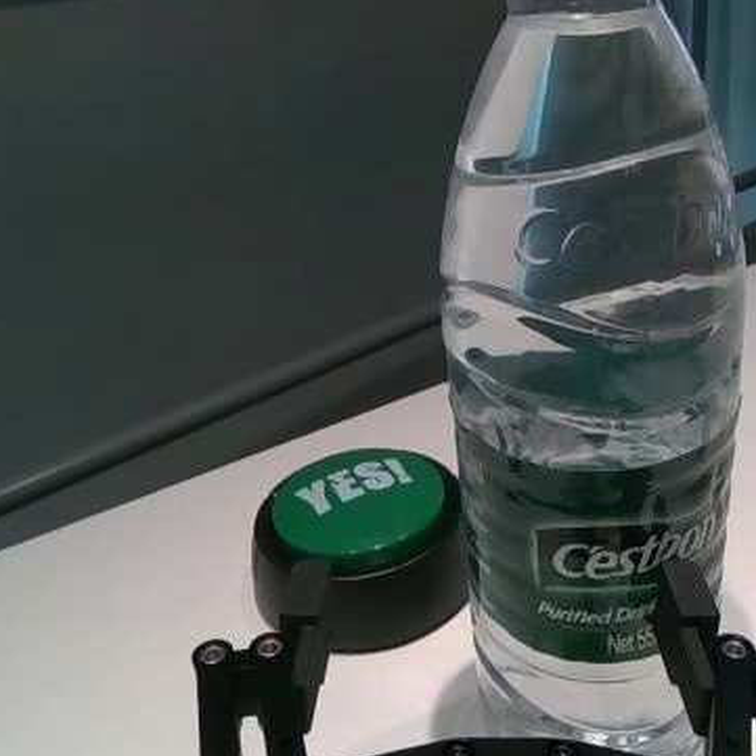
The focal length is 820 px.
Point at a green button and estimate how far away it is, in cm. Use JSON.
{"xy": [363, 509], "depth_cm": 28.7}
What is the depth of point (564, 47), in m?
0.138
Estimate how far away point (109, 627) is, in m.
0.299
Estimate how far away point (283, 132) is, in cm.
83.6
